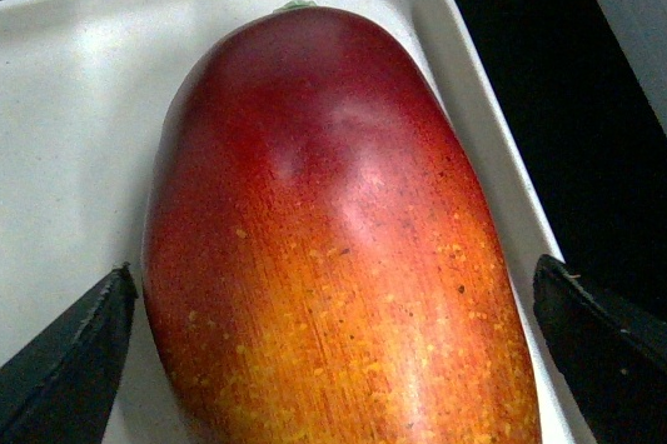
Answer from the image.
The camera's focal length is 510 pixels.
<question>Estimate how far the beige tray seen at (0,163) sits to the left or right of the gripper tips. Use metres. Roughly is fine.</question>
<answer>left by 0.08</answer>
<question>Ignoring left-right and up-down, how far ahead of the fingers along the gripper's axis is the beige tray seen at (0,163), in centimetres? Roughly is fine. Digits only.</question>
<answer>3</answer>
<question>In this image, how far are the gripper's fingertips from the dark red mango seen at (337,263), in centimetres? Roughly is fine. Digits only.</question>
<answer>3</answer>
